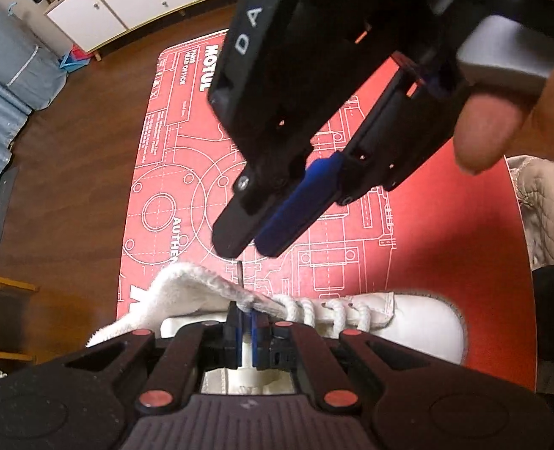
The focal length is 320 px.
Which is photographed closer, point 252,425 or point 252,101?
point 252,425

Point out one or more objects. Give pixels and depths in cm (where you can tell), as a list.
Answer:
- shoe (417, 326): 16.9 cm
- matt red mat (446, 233): 23.9 cm
- ropy white lace (311, 307)

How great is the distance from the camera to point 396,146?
0.393 feet

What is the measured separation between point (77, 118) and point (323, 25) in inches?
79.56

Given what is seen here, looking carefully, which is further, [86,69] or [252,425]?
[86,69]

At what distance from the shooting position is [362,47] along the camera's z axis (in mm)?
76

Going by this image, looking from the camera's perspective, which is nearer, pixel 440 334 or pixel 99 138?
pixel 440 334

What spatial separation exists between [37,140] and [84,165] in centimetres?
76.9

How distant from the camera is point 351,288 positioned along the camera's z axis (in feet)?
0.801

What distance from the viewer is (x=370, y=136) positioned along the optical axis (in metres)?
0.121

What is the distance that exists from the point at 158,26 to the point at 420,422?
7.342ft

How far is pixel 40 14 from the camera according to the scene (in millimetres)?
1347

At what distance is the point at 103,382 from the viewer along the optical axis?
0.188 ft

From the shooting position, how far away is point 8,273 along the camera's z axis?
133.7 centimetres

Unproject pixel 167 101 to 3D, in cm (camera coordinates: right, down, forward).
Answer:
(-13.7, -15.9, 36.4)

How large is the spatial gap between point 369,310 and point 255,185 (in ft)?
0.352

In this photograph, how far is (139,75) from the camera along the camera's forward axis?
1.514 meters

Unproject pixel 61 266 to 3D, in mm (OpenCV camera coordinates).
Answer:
(-1002, 192, 1220)
